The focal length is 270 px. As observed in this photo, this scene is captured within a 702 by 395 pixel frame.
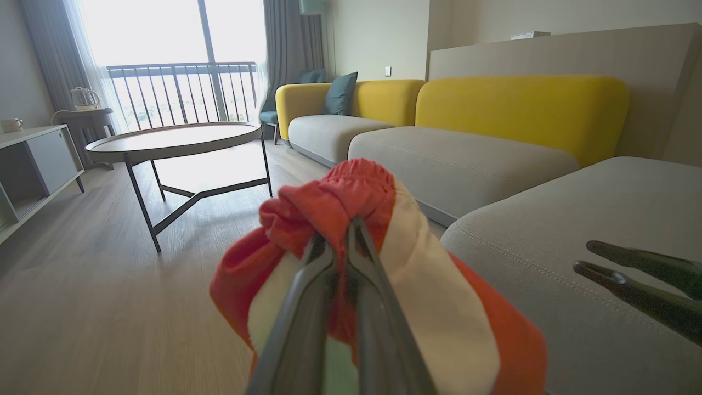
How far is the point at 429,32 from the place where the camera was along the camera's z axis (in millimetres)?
2044

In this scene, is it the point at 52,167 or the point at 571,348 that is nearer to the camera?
the point at 571,348

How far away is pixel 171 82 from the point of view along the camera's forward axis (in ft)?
10.101

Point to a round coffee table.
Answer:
[176, 139]

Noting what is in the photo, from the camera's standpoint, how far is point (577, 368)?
0.429 metres

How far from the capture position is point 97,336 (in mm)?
774

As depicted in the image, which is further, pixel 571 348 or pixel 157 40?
pixel 157 40

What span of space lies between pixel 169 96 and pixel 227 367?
339.8 cm

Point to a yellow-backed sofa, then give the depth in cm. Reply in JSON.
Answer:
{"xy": [521, 109], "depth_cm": 127.0}

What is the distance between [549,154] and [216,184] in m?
1.941

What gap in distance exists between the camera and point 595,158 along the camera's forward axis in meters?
1.093

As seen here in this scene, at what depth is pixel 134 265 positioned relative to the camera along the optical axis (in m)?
1.093

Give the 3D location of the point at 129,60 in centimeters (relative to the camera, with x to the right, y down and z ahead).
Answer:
(-238.5, -139.6, 283.4)

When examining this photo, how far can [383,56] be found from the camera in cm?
254.9

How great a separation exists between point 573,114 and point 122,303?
187.0 centimetres

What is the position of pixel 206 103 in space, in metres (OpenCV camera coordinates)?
(-1.781, -1.062, 3.331)

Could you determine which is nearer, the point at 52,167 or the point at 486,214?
the point at 486,214

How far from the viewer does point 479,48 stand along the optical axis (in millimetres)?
1707

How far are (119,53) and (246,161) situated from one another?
77.91 inches
